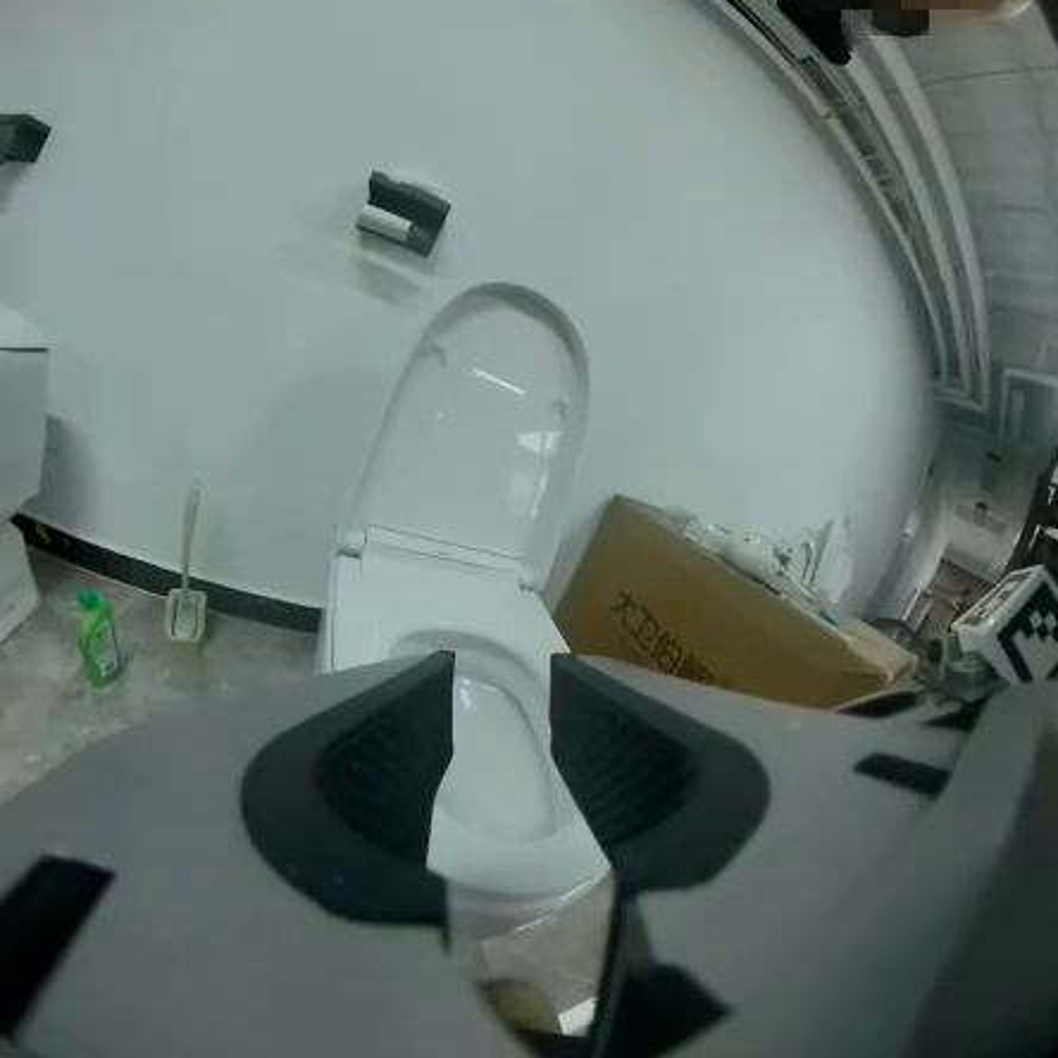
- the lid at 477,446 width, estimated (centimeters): 35.7
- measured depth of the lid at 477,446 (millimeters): 637
